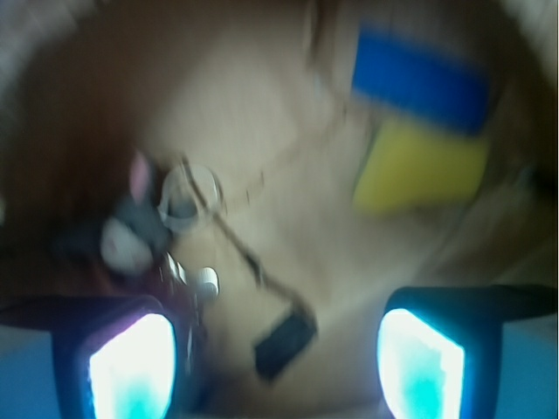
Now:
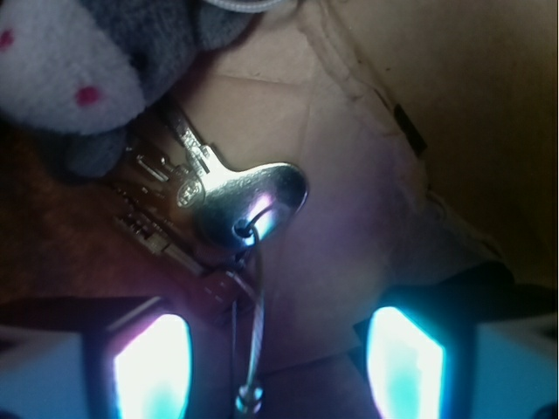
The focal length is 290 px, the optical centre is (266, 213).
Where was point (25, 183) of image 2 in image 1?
[99, 285]
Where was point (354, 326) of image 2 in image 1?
[251, 345]
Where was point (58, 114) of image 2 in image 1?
[126, 266]
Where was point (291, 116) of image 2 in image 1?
[209, 253]
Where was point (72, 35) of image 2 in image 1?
[132, 244]
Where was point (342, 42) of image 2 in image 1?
[223, 227]
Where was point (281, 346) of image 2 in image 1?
[220, 361]
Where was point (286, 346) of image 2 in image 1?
[222, 361]
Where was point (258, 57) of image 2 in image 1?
[194, 233]
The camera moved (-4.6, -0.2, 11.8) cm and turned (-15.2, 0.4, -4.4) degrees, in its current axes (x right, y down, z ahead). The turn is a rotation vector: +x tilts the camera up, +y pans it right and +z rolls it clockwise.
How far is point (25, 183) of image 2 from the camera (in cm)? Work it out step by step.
Same point in image 1: (99, 285)
Lens distortion: too large to triangulate
Depth ~ 8.4 cm
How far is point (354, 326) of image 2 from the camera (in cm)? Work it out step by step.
Same point in image 1: (251, 345)
Lens distortion: small
With the camera's turn undone = (251, 345) rotated by (15.2, -0.4, 4.4) degrees = (244, 259)
Shift in x = 244 - 354 = -110 px
Pixels from centre = 244 - 266 = -22 px
Depth = (focal length * move right - pixels from centre * move ahead) / shift = (290 * (-4.6) - (-22) * 11.8) / (-110) = (-1334 - (-259.6)) / (-110) = -1074.4 / (-110) = 9.8 cm
